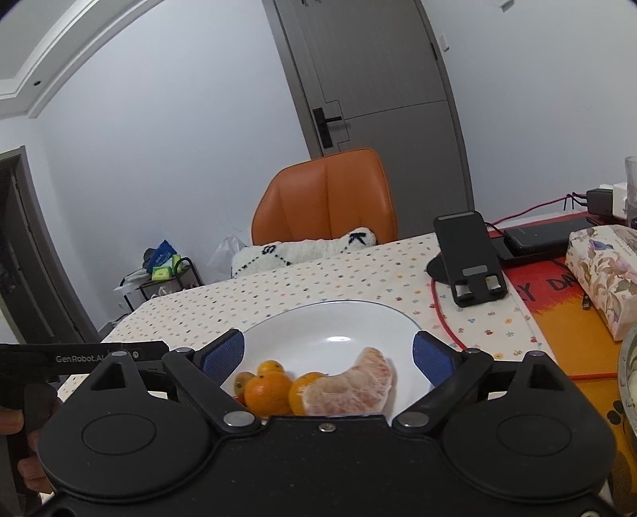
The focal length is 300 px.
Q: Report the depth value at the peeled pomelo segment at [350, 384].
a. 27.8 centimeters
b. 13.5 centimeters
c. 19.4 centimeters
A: c. 19.4 centimeters
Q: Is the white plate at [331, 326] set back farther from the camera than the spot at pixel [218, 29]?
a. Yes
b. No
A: b. No
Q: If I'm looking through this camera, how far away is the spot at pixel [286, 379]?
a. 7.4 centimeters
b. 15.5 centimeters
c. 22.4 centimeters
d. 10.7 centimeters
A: c. 22.4 centimeters
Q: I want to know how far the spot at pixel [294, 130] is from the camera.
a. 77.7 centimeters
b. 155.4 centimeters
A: b. 155.4 centimeters
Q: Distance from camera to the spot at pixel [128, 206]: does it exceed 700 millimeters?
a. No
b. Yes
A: b. Yes
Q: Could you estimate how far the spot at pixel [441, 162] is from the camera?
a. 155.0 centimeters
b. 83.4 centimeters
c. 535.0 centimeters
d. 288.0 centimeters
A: a. 155.0 centimeters
